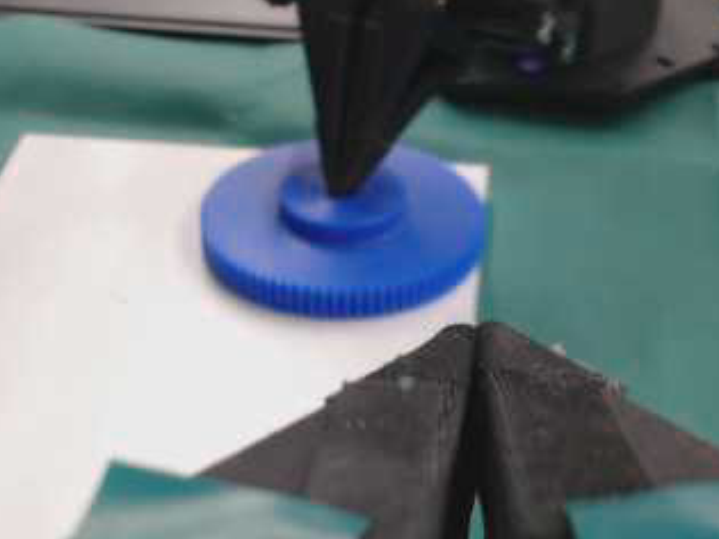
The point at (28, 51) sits 762 millimetres from the camera.
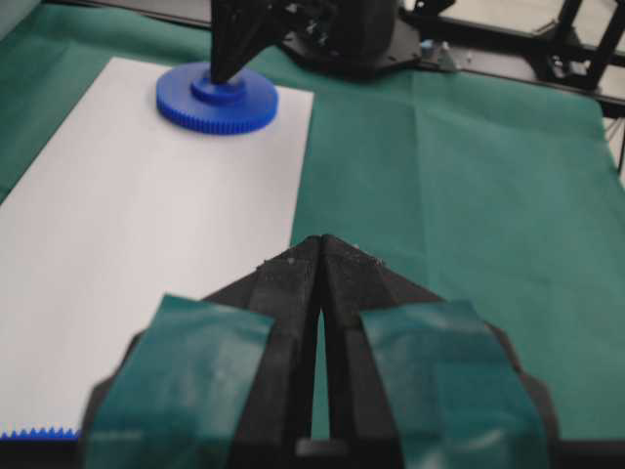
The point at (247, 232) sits 486 millimetres from the camera.
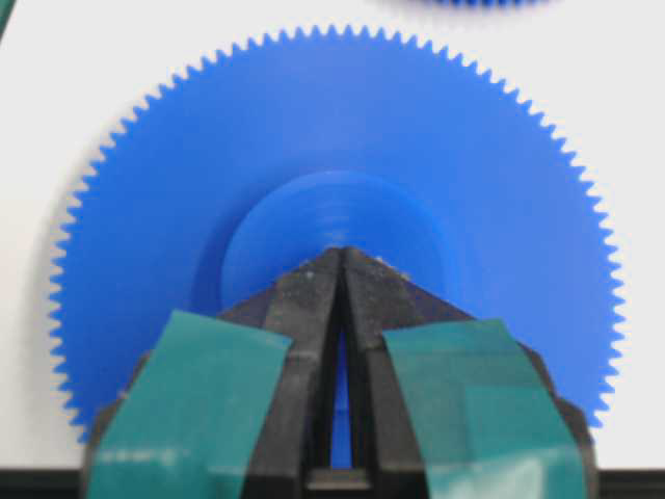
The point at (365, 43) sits 170 millimetres from the camera.
